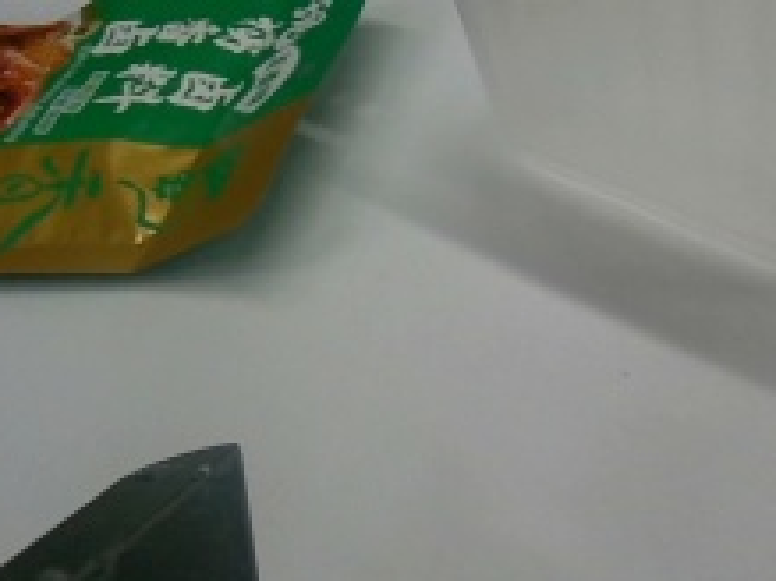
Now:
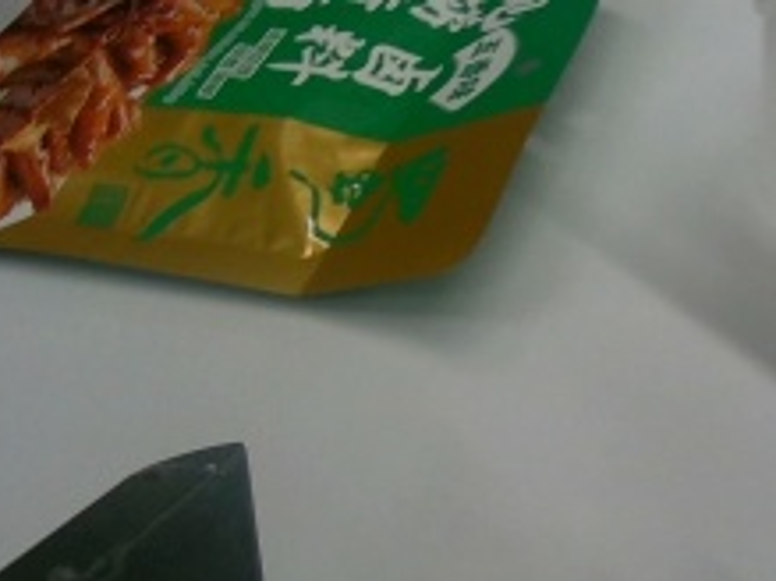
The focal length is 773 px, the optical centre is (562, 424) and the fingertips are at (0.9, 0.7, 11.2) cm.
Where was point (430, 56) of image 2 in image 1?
[234, 76]
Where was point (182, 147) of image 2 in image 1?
[25, 175]
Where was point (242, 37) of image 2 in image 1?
[70, 81]
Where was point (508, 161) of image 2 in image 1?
[281, 141]
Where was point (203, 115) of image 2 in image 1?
[41, 147]
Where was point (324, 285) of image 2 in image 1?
[150, 260]
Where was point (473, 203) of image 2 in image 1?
[258, 175]
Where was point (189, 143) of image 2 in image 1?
[30, 171]
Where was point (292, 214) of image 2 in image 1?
[123, 213]
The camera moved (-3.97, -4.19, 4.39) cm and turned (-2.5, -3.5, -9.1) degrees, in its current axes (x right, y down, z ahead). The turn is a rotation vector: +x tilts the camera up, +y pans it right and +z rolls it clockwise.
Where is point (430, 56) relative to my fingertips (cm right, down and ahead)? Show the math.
In image 1: (234, 76)
Lens distortion: small
Without the rotation = (234, 76) rotated by (2.5, 3.5, 9.1) degrees = (343, -1)
Disparity in x = 343 - 430 = -87 px
Pixels from centre = 343 - 562 = -219 px
Depth = (focal length * move right - pixels from centre * move ahead) / disparity = (773 * (-3.97) - (-219) * 4.39) / (-87) = (-3068.81 - (-961.41)) / (-87) = -2107.4 / (-87) = 24.2 cm
Right of the camera = (x - centre x) * depth / focal length = (430 - 562) * 24.2 / 773 = -4.1 cm
Down from the camera = (y - centre y) * depth / focal length = (56 - 424) * 24.2 / 773 = -11.5 cm
Offset = (right, down, depth) - fingertips = (-4.1, -11.5, 24.2) - (0.9, 0.7, 11.2) = (-5.0, -12.2, 13.0) cm
Would the fingertips close on that exact spot? no
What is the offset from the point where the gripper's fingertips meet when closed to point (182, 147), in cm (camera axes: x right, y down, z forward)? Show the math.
In image 1: (25, 175)
Lens distortion: small
Without the rotation = (25, 175) rotated by (2.5, 3.5, 9.1) degrees = (131, 71)
Disparity in y = 71 - 147 = -76 px
Pixels from centre = 71 - 424 = -353 px
Depth = (focal length * move down - pixels from centre * move ahead) / disparity = (773 * (-4.19) - (-353) * 4.39) / (-76) = (-3238.87 - (-1549.67)) / (-76) = -1689.2 / (-76) = 22.2 cm
Right of the camera = (x - centre x) * depth / focal length = (182 - 562) * 22.2 / 773 = -10.9 cm
Down from the camera = (y - centre y) * depth / focal length = (147 - 424) * 22.2 / 773 = -8.0 cm
Offset = (right, down, depth) - fingertips = (-10.9, -8.0, 22.2) - (0.9, 0.7, 11.2) = (-11.8, -8.7, 11.0) cm
Would the fingertips close on that exact spot? no
